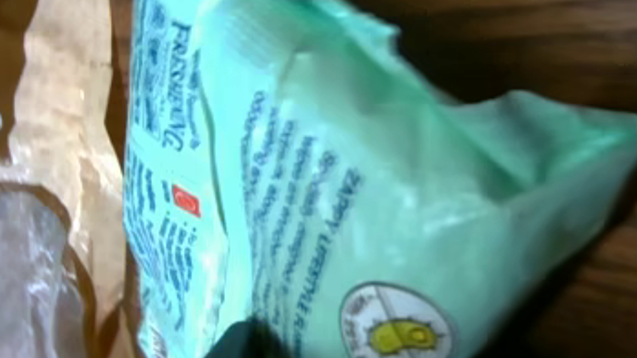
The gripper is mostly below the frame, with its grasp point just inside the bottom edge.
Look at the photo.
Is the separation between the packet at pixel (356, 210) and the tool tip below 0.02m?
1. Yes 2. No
2
